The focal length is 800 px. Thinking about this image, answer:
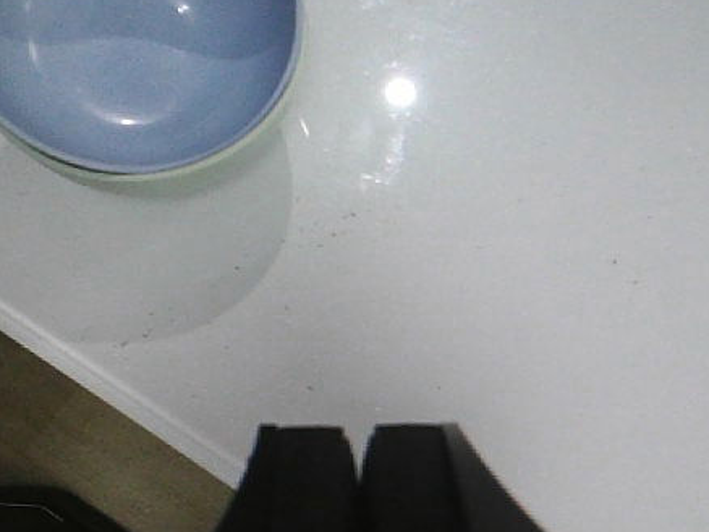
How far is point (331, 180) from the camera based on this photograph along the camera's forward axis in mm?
368

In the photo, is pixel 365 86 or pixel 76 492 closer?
pixel 365 86

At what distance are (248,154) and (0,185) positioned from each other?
0.367ft

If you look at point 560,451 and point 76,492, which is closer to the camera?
point 560,451

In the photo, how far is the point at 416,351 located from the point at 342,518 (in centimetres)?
25.3

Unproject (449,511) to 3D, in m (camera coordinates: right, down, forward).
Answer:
(0.011, 0.029, 0.093)

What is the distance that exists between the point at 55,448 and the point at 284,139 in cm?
79.1

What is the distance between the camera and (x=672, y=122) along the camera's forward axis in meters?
0.39

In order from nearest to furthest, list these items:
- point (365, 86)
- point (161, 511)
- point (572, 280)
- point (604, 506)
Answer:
1. point (604, 506)
2. point (572, 280)
3. point (365, 86)
4. point (161, 511)

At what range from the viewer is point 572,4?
0.41 meters

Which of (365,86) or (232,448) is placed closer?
(232,448)

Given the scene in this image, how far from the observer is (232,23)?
14.14 inches

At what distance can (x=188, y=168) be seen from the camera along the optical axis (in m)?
0.31

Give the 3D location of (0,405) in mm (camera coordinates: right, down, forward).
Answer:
(-461, 181, 1038)

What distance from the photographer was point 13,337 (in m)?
0.34

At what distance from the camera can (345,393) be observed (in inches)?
13.15

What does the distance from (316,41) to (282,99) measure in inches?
3.44

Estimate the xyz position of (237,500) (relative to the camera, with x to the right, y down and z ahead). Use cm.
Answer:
(-1.4, 2.8, 9.4)

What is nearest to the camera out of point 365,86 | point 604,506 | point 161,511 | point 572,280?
point 604,506

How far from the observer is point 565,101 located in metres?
0.39

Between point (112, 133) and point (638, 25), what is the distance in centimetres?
26.2

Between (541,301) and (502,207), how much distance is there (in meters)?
0.05

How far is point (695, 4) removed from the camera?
1.347ft
